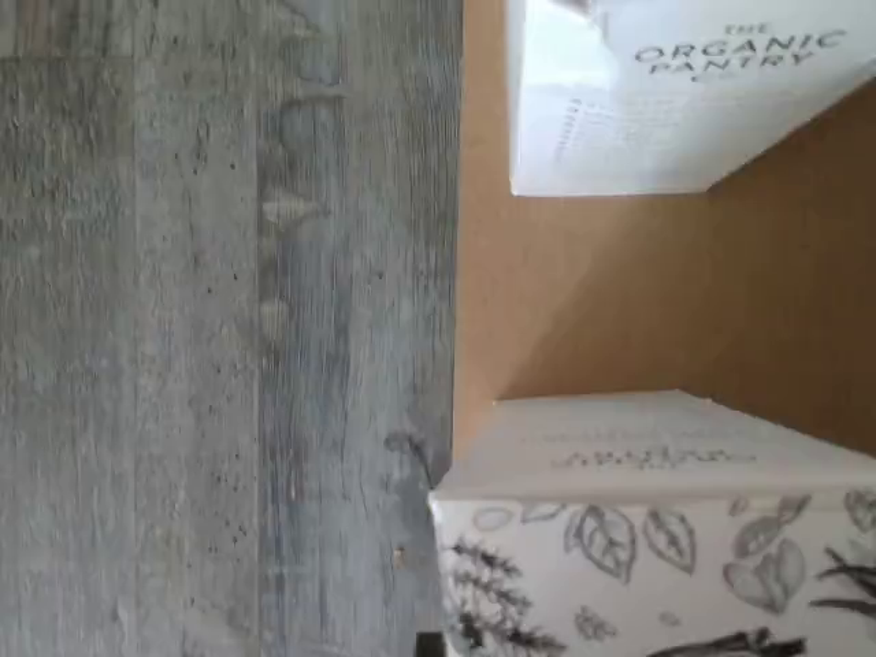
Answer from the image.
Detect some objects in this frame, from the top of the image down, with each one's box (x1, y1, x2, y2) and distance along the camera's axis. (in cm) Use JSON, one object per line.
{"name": "white printed box", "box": [506, 0, 876, 196], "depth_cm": 15.1}
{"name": "brown cardboard box", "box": [454, 0, 876, 452], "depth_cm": 28.6}

